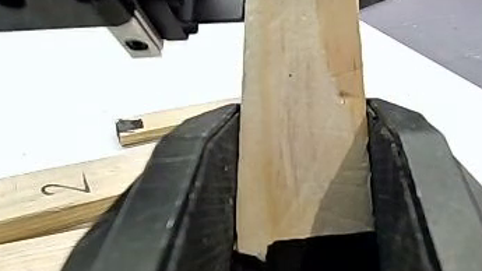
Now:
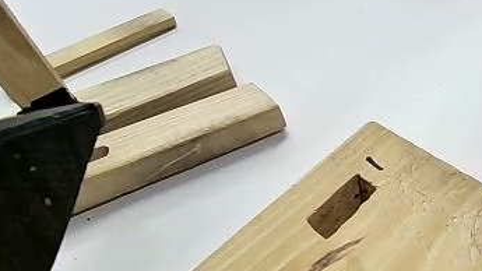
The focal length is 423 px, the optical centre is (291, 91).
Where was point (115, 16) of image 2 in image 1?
[218, 85]
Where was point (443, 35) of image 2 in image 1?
out of view
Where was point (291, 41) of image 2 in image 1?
hidden
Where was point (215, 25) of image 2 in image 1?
hidden
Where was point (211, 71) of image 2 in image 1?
hidden
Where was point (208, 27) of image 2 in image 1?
hidden
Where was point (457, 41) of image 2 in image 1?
out of view
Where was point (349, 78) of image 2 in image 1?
hidden
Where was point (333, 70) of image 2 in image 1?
hidden
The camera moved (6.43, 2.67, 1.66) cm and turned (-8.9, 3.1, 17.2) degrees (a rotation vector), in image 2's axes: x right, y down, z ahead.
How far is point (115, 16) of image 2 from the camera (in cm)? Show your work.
In image 1: (218, 85)
Lens distortion: small
Corrected for the turn = (218, 85) rotated by (8.9, -3.1, -17.2) degrees = (185, 45)
Shift in x = 185 - 115 = 70 px
Pixels from centre = 185 - 291 = -106 px
Depth = (focal length * move right - pixels from centre * move ahead) / shift = (423 * 6.43 - (-106) * 1.66) / 70 = (2719.89 - (-175.96)) / 70 = 2895.85 / 70 = 41.4 cm
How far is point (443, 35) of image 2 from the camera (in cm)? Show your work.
In image 1: out of view, so can't triangulate
Depth by eye ≈ 33.5 cm
